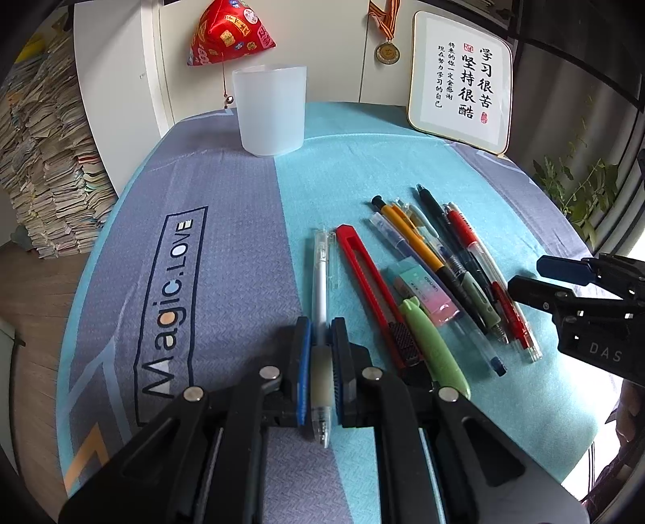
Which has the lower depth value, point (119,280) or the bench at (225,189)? point (119,280)
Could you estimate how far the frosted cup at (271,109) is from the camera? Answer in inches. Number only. 8.0
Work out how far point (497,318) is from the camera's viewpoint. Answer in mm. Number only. 124
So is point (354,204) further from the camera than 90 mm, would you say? yes
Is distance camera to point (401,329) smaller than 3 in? no
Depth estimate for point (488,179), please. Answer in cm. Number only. 25.6
